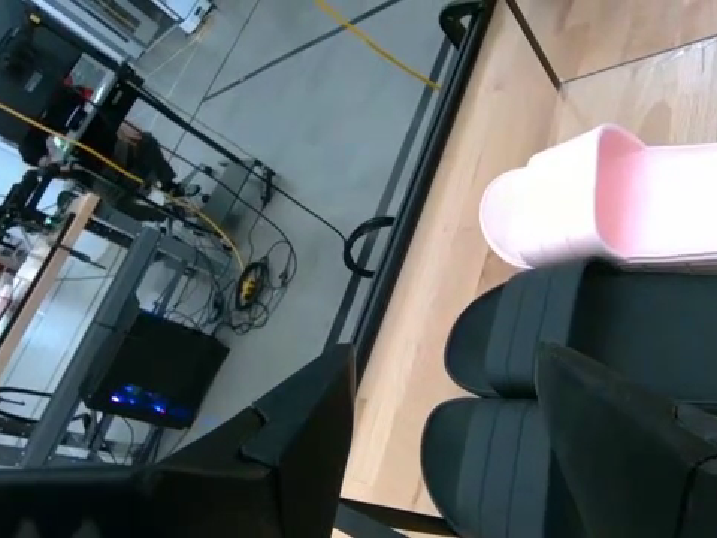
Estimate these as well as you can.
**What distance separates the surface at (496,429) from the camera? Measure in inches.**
11.3 in

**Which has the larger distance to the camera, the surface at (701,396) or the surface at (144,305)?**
The surface at (144,305)

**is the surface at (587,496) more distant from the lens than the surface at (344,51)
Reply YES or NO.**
NO

